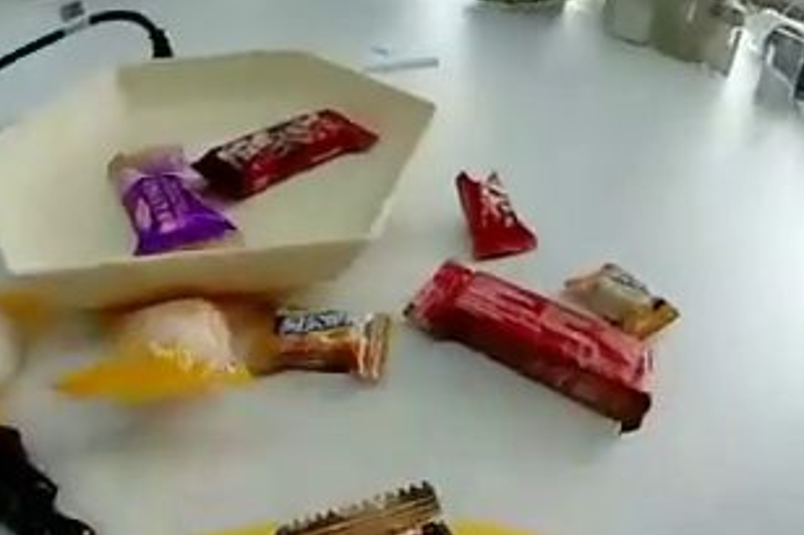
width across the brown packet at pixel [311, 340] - 2.0 cm
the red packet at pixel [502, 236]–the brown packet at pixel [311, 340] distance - 9.5 cm
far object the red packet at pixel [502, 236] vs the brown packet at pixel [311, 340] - the red packet
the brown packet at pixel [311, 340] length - 3.9 cm
